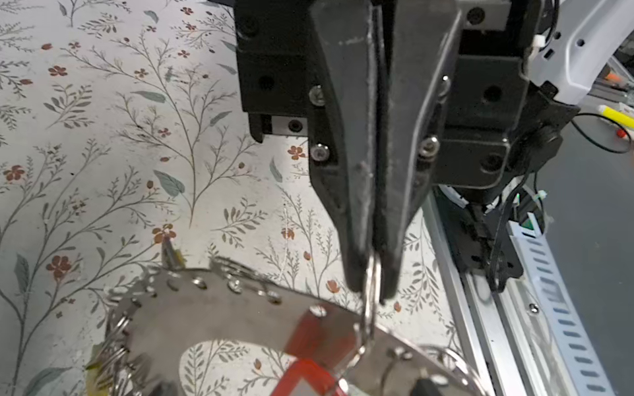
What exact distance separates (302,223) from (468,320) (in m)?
0.16

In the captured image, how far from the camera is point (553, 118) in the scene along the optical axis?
381mm

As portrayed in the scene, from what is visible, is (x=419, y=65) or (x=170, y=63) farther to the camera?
(x=170, y=63)

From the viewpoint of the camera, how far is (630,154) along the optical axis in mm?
693

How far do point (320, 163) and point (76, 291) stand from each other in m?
0.23

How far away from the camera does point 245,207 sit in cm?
39.3

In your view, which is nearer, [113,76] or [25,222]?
[25,222]

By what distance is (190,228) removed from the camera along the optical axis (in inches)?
14.26

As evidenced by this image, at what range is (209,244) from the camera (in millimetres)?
359

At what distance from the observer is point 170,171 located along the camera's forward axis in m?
0.39

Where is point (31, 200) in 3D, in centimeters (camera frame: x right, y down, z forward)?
(-21.9, 0.1, 32.9)

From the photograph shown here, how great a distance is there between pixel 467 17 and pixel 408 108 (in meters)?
0.06

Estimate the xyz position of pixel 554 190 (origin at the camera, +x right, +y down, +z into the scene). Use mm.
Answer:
(290, -11, 568)

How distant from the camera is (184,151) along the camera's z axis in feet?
1.34

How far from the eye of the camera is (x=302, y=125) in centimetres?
18.1

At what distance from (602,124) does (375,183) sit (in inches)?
30.25

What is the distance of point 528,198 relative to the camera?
1.762 ft

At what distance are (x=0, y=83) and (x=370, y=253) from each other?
429 millimetres

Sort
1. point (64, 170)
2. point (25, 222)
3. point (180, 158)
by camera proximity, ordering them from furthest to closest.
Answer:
point (180, 158) > point (64, 170) > point (25, 222)

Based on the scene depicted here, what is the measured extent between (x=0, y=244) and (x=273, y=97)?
25.1cm

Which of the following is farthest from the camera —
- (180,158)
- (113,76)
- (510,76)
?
(113,76)

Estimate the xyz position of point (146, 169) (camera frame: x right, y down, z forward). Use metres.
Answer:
(-0.150, -0.024, 0.382)

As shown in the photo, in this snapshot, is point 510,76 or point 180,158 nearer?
point 510,76
